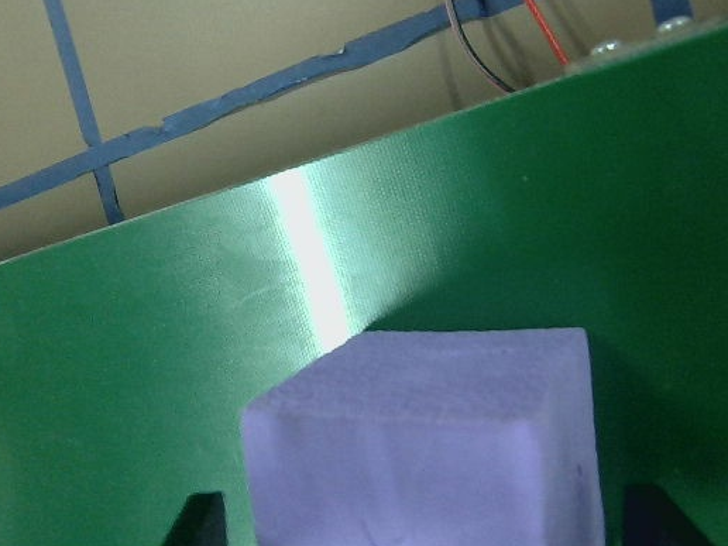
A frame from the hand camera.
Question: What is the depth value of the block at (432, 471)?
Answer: It's roughly 4.7 inches from the lens.

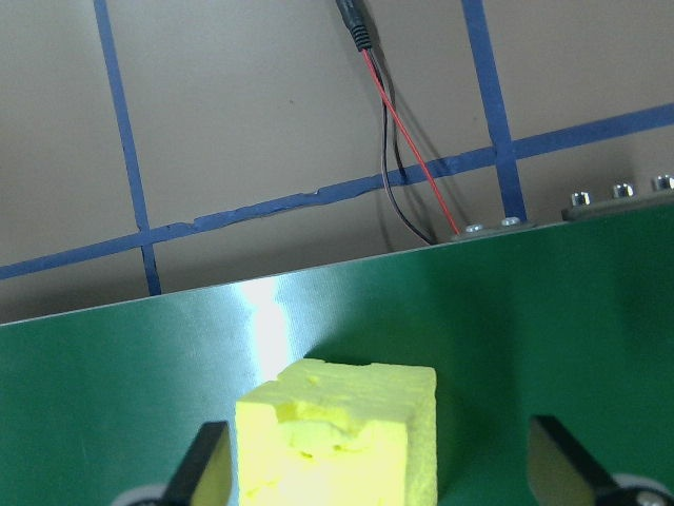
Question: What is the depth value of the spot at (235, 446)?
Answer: It's roughly 9.1 inches from the lens.

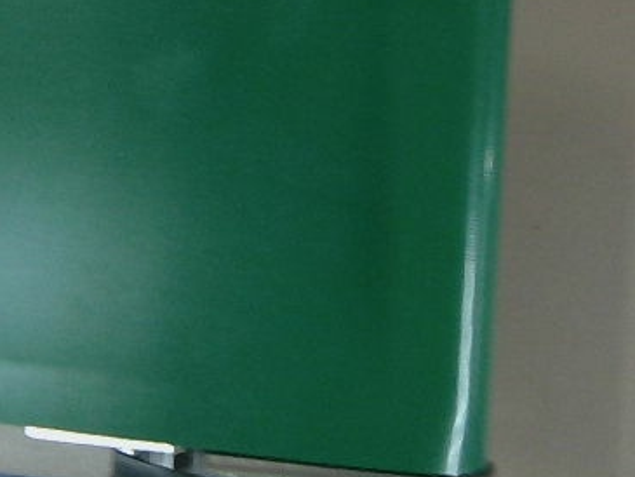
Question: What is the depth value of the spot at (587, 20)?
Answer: It's roughly 10.9 inches from the lens.

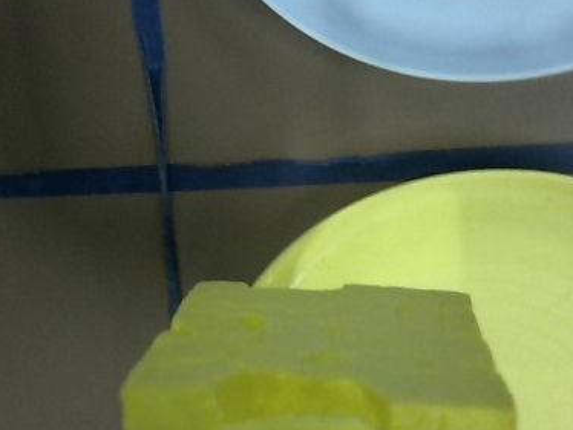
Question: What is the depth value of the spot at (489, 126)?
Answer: It's roughly 9.2 inches from the lens.

